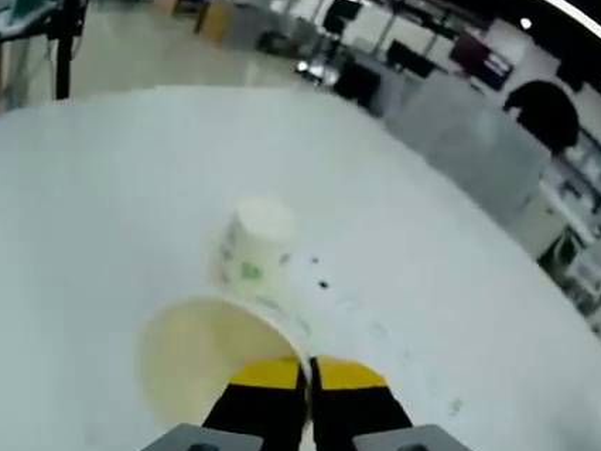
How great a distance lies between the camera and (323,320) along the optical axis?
0.918 ft

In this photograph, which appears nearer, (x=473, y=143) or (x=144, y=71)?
(x=473, y=143)

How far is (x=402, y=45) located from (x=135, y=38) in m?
4.224

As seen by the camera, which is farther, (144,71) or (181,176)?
(144,71)

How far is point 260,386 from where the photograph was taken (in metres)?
0.086

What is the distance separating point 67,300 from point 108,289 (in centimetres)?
4.0

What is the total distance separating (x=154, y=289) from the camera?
0.235 metres

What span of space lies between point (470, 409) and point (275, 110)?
645 mm

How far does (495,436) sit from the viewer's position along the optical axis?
224mm

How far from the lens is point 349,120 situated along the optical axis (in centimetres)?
78.2

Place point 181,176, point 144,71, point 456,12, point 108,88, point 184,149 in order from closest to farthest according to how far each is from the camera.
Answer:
point 181,176, point 184,149, point 108,88, point 144,71, point 456,12

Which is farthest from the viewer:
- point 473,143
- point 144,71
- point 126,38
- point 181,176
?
point 126,38

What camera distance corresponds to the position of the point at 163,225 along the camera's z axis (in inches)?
11.33

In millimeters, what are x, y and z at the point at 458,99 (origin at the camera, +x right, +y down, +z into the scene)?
(457, -364, 728)

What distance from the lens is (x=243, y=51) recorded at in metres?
4.541

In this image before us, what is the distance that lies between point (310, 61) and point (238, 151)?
534.7cm

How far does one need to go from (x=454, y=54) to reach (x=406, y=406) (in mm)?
2785

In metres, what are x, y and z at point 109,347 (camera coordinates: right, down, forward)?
(-0.145, 0.092, 0.181)

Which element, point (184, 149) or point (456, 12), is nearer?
point (184, 149)

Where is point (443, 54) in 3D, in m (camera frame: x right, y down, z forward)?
(2.481, -2.988, 4.195)

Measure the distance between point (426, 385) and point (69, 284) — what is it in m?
0.350

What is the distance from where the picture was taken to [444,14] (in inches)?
150.21

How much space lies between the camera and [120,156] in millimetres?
337
